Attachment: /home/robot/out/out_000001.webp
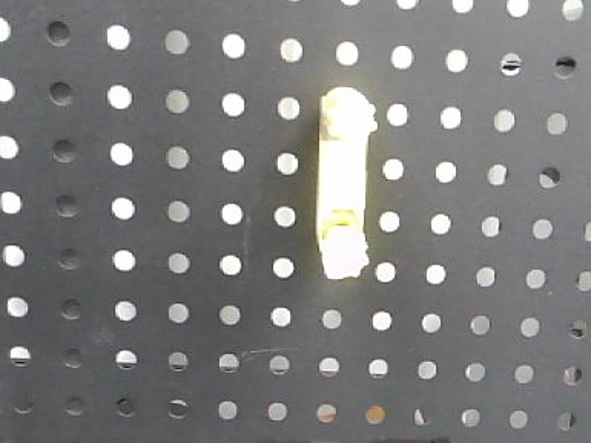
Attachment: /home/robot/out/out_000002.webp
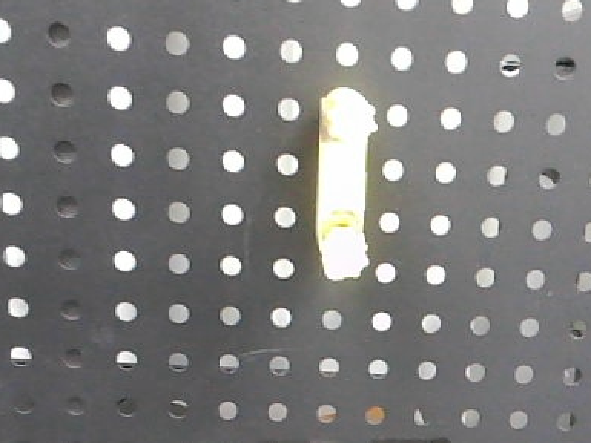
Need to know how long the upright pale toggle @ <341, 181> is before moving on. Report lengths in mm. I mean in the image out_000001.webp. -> 56 millimeters
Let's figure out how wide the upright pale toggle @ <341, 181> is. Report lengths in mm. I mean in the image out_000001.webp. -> 14 millimeters
